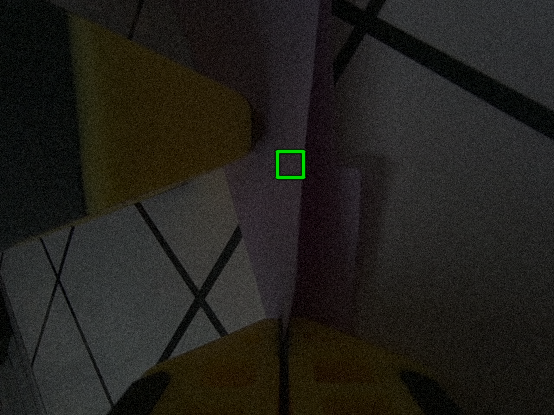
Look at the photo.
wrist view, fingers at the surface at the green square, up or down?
up
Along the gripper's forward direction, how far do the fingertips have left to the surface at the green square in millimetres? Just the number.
18
